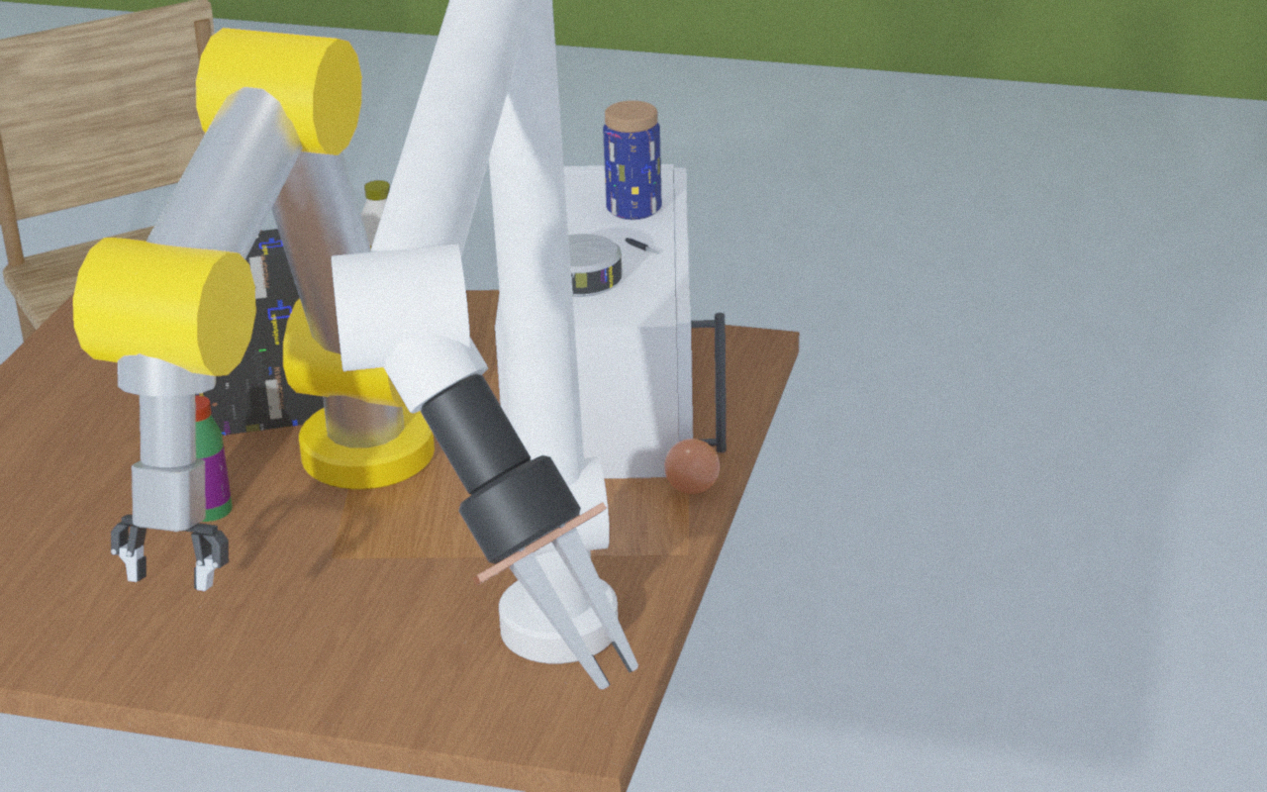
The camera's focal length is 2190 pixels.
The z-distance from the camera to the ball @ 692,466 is 2.22 metres.
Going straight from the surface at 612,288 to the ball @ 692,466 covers 0.21 metres.
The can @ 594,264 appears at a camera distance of 2.25 metres.
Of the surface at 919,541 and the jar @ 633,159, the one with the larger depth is the surface at 919,541.
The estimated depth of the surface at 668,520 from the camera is 2.22 metres.
